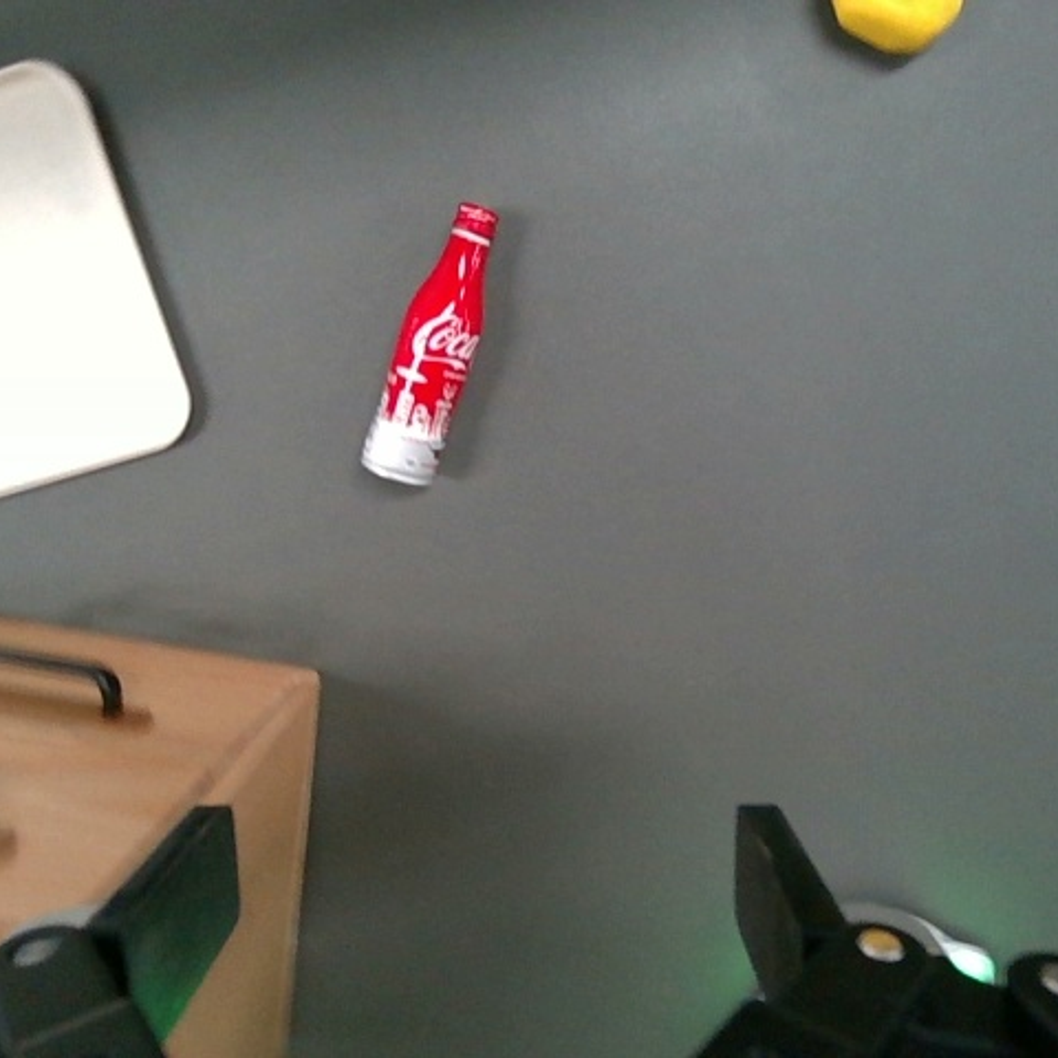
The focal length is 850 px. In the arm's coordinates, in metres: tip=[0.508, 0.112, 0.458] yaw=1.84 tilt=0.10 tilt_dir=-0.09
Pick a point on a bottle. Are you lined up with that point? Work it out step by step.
Bottle: pixel (439, 336)
Spot straight below the gripper: (540, 463)
Offset right in the image ~ -0.062 m
Offset up in the image ~ 0.091 m
Image right, in the arm's axes = (cos(yaw), sin(yaw)) = (cos(1.84), sin(1.84)) = (-0.266, 0.964)
Image up, in the arm's axes = (-sin(yaw), cos(yaw)) = (-0.964, -0.266)
Move = offset right * image right + offset up * image up = -0.062 * (-0.266, 0.964) + 0.091 * (-0.964, -0.266) = (-0.071, -0.084) m
Goal = tip + move = (0.508, 0.112) + (-0.071, -0.084) = (0.437, 0.028) m
Length of the move = sqrt((-0.071)**2 + (-0.084)**2) = 0.110 m
Lined up (within 0.02 m)? 0.110 >= 0.02, so no
